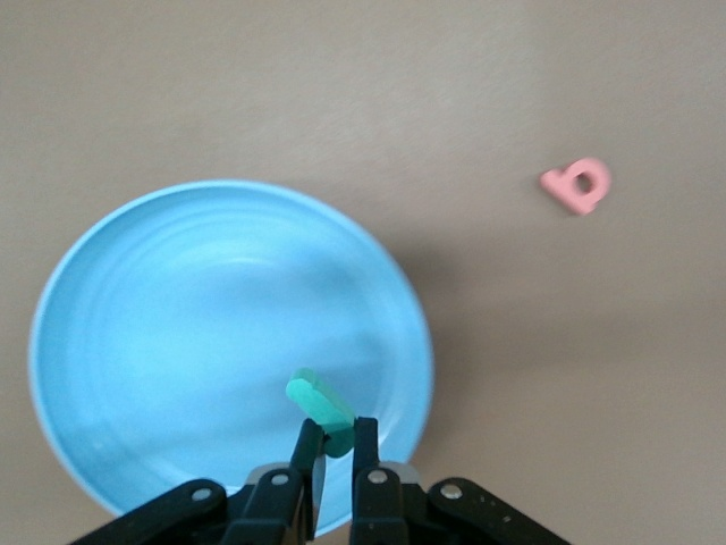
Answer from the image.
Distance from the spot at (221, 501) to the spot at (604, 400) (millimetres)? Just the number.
230

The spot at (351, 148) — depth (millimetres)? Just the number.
226

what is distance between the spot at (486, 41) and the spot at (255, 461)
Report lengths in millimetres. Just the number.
256

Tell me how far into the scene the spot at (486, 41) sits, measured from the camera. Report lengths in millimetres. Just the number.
219

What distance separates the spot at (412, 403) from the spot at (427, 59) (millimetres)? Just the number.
176

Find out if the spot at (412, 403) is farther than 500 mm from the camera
No

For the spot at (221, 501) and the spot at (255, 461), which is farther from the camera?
spot at (255, 461)

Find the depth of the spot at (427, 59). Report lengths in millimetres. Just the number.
219

